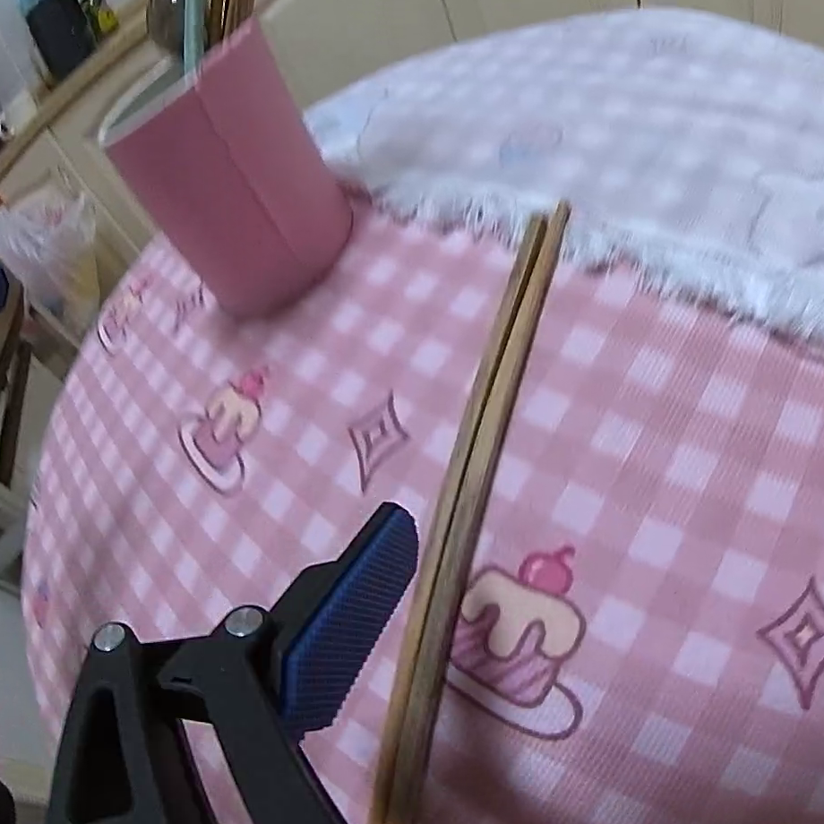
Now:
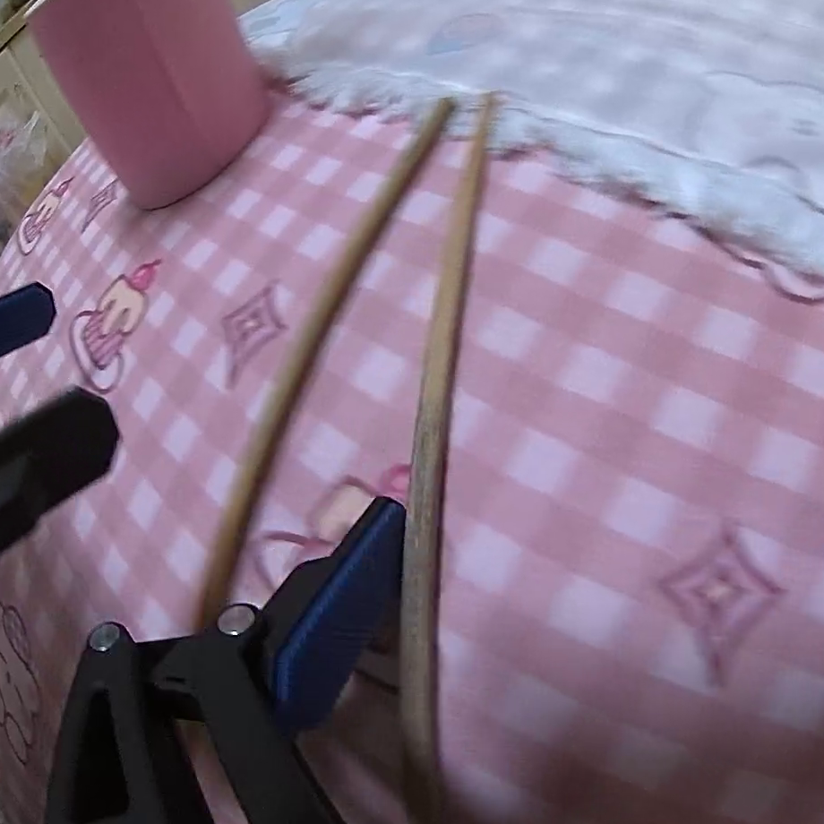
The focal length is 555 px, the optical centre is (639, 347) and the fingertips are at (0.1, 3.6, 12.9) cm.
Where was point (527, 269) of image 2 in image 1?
[626, 378]
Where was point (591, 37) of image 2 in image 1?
[649, 142]
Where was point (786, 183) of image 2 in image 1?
out of view
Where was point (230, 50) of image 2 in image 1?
[309, 167]
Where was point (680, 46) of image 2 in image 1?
[731, 146]
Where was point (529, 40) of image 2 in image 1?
[593, 148]
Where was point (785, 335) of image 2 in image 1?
out of view
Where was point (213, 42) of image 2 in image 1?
[291, 160]
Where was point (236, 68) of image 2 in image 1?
[316, 184]
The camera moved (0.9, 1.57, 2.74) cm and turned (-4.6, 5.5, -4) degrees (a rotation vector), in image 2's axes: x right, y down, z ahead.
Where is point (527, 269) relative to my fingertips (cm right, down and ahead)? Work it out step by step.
Same point in image 1: (626, 378)
Lens distortion: small
Corrected for the turn = (626, 378) rotated by (4.6, -5.5, 4) degrees = (572, 331)
Shift in y = 331 - 269 = 62 px
Pixels from centre = 331 - 347 = -16 px
Depth = (focal length × move down - pixels from centre × move ahead) / shift = (555 × 1.57 - (-16) × 2.74) / 62 = (871.35 - (-43.84)) / 62 = 915.19 / 62 = 14.8 cm
Right of the camera = (x - centre x) × depth / focal length = (527 - 639) × 14.8 / 555 = -3.0 cm
Down from the camera = (y - centre y) × depth / focal length = (269 - 347) × 14.8 / 555 = -2.1 cm
From the fingertips = (right, down, depth) - fingertips = (-3.0, -2.1, 14.8) - (0.1, 3.6, 12.9) = (-3.1, -5.7, 1.9) cm
Would the fingertips close on that exact spot? no
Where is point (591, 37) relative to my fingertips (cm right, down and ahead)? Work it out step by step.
Same point in image 1: (649, 142)
Lens distortion: too large to triangulate
Estimated depth ≈ 19.4 cm
Right of the camera ≈ -1.9 cm
Down from the camera ≈ -12.3 cm
From the fingertips = (right, down, depth) - fingertips = (-1.9, -12.3, 19.4) - (0.1, 3.6, 12.9) = (-2.0, -15.9, 6.5) cm
Would the fingertips close on that exact spot? no
